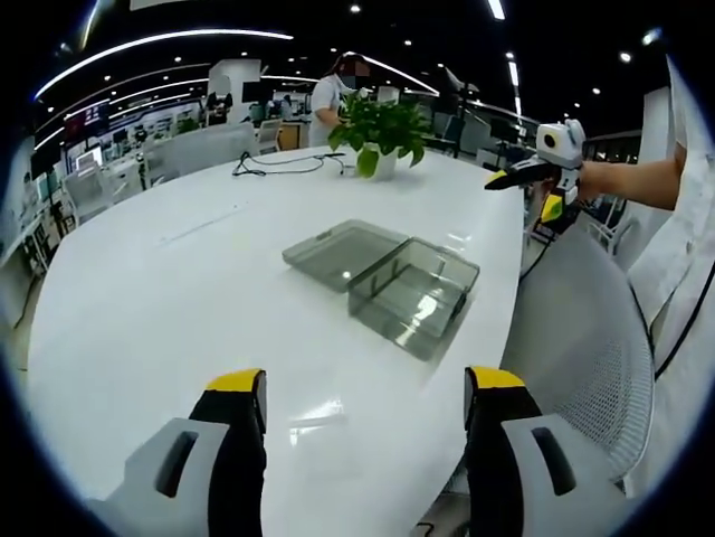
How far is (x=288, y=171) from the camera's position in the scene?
753mm

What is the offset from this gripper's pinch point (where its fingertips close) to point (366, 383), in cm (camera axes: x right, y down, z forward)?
(0.1, 5.1, 8.9)

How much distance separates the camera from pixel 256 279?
30.1cm

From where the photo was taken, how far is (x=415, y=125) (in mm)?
615

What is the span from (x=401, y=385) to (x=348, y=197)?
1.591 ft

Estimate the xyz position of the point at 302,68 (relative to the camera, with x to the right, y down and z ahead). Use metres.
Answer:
(-1.372, -4.500, 3.784)

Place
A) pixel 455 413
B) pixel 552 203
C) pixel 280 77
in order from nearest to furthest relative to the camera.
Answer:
pixel 455 413, pixel 552 203, pixel 280 77

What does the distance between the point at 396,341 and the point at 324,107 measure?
147.2 centimetres

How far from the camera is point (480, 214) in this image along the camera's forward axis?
0.624 meters

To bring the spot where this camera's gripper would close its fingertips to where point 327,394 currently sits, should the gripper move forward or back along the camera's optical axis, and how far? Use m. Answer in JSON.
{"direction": "forward", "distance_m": 0.074}

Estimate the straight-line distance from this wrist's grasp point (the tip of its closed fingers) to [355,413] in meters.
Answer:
0.093

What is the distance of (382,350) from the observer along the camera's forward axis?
23.6 cm

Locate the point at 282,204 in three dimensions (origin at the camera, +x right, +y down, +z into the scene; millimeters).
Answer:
(-188, -148, 513)

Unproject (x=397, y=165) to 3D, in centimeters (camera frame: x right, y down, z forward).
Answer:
(16.0, -47.7, 101.5)

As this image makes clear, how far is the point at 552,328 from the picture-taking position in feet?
0.735

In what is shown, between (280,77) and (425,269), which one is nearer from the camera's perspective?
(425,269)

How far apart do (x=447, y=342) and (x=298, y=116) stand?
16.871 feet

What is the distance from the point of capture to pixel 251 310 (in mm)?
257

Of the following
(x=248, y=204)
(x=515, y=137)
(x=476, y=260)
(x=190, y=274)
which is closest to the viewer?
(x=190, y=274)

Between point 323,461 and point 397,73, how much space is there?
5849mm

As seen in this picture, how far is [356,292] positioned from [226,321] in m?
0.158

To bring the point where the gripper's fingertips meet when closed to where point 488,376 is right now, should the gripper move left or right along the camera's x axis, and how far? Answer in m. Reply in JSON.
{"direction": "right", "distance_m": 0.055}

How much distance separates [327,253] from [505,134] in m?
4.818

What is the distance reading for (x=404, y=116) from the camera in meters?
0.594

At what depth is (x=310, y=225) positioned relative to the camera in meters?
0.441

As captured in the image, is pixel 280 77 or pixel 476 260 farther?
pixel 280 77

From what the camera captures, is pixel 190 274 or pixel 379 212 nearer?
pixel 190 274
